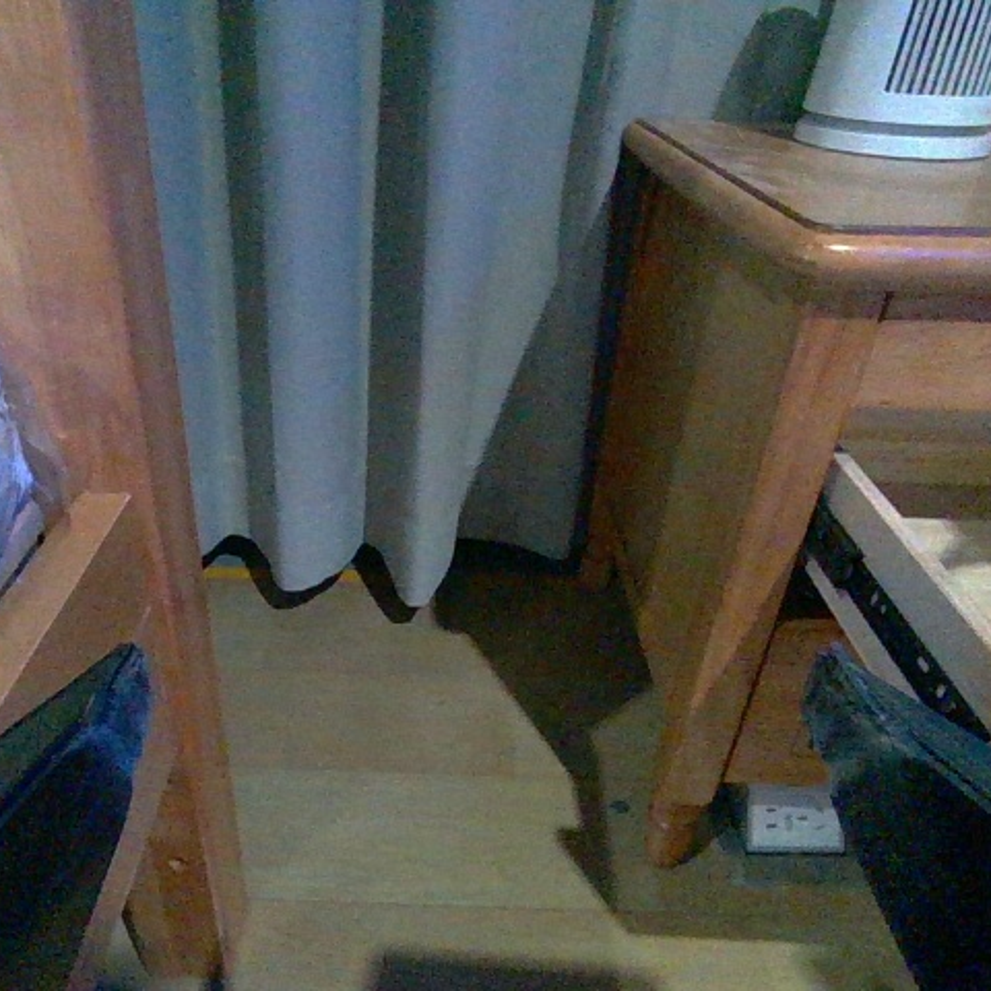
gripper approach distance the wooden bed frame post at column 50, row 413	23.3 centimeters
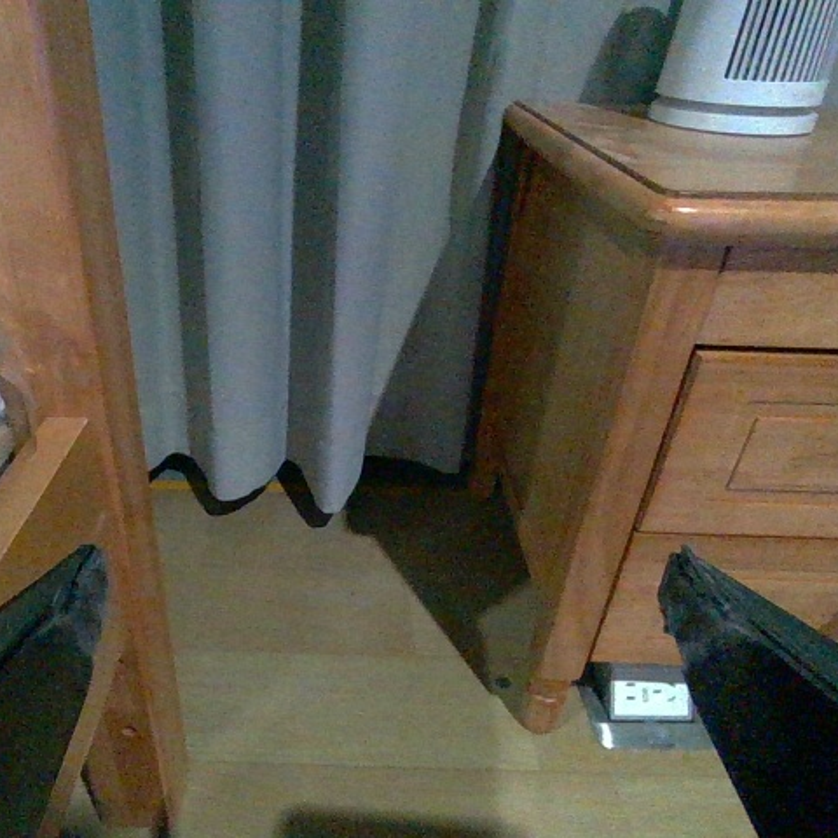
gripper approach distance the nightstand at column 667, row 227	31.0 centimeters
